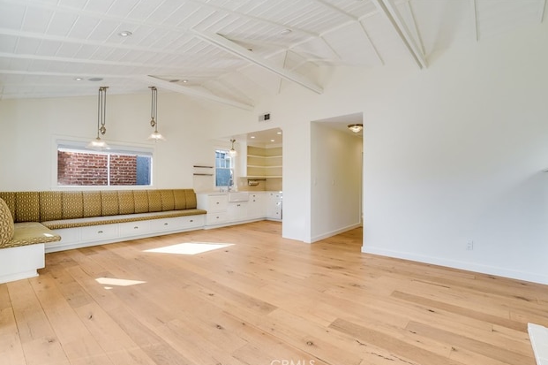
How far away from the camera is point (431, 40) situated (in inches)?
141

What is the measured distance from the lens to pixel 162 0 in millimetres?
2279

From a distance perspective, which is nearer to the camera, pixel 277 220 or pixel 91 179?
pixel 91 179

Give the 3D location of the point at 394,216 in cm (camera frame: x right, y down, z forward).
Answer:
(188, 54, 408)

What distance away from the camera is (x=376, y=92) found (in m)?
4.22

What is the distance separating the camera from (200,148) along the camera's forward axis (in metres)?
7.10

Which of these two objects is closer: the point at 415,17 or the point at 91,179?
the point at 415,17

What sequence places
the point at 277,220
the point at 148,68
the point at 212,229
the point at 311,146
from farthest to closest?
the point at 277,220 > the point at 212,229 > the point at 311,146 > the point at 148,68

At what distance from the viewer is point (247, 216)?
7410mm

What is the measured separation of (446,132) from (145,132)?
19.1ft

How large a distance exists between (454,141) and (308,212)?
2.58m

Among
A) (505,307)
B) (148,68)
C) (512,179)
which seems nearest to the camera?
(505,307)

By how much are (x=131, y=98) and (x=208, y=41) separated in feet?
11.7

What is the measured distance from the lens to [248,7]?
2.64 metres

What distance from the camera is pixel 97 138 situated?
503 centimetres

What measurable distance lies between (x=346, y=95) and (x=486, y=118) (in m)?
2.01

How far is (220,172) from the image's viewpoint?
7699 mm

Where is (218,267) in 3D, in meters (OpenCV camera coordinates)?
(-0.76, 1.15, 3.59)

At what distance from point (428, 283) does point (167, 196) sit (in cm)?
532

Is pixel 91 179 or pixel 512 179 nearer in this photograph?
pixel 512 179

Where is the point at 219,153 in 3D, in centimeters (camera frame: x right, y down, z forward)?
(-159, -84, 770)

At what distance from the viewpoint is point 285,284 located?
9.84ft

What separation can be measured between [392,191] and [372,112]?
130 cm
